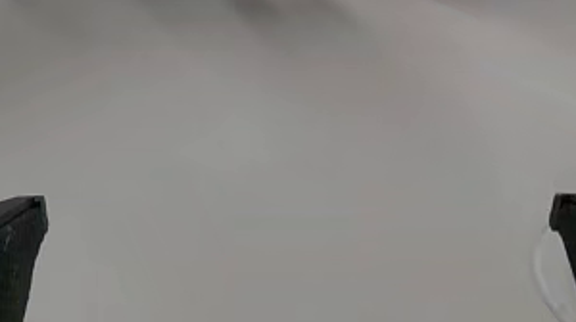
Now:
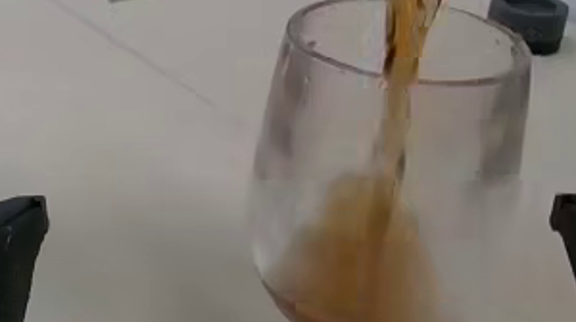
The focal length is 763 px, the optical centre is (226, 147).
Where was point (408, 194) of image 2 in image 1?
out of view
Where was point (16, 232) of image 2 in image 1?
on the gripper
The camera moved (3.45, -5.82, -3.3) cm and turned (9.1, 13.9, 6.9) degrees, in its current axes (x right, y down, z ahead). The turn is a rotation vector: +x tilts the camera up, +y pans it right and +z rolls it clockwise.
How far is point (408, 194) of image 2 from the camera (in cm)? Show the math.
Match in image 1: out of view, so can't triangulate
Depth by eye ≈ 17.7 cm
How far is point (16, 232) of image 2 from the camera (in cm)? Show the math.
Match in image 1: it moves with the camera, so can't triangulate
Depth by eye ≈ 9.1 cm
